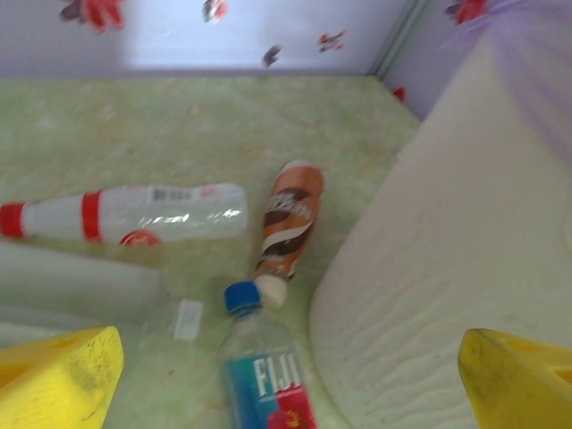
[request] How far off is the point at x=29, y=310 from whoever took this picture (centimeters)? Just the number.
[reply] 25.2
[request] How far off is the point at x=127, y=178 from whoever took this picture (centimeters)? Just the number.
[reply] 38.2
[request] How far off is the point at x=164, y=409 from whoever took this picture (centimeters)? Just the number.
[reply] 26.0
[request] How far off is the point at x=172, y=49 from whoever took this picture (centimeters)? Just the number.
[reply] 52.3
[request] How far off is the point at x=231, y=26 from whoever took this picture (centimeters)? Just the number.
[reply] 54.8
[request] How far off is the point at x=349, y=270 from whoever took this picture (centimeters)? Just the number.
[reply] 25.8
